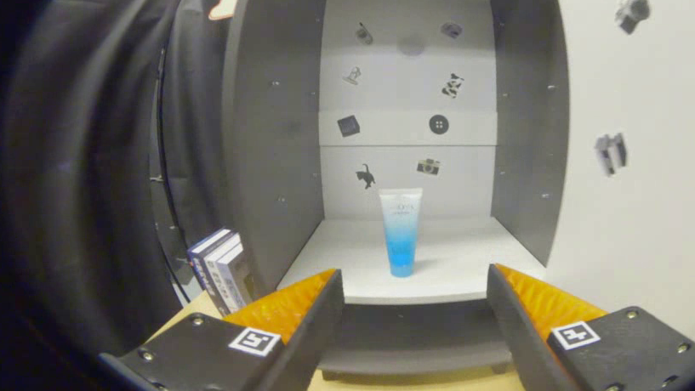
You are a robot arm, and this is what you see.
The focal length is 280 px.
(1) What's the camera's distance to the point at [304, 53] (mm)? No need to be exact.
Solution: 397 millimeters
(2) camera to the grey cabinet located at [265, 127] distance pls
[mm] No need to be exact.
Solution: 307 millimeters
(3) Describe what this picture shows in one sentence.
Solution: A gripper with orange pads faces a grey and white shelf unit holding a blue-and-white tube, with small pictures on the back panel behind it.
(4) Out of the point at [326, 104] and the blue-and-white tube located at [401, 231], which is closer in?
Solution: The blue-and-white tube located at [401, 231]
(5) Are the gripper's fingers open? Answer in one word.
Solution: Yes
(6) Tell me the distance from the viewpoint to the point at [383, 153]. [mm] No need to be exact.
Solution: 524 millimeters
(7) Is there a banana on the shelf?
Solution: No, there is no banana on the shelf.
